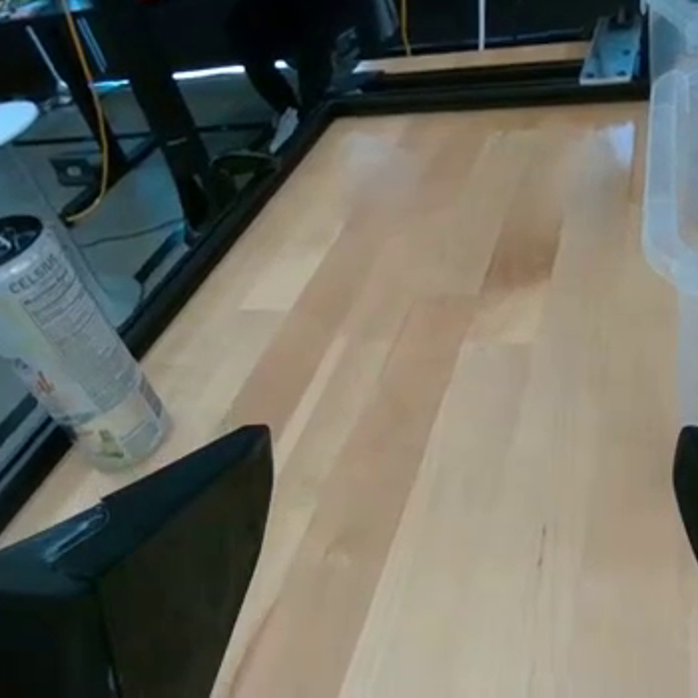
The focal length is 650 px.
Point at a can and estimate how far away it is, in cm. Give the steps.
Position in the image: (4, 268)
Endpoints: (20, 376), (99, 309)
Apparent span = sqrt((99 - 20)^2 + (376 - 309)^2) = 104 px
True span ≈ 5.4 cm
Depth = focal length * true span / apparent span = 650 * 5.4 / 104 = 33.8 cm
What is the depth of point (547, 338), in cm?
42.0
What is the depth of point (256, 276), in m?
0.541
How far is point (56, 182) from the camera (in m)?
3.024
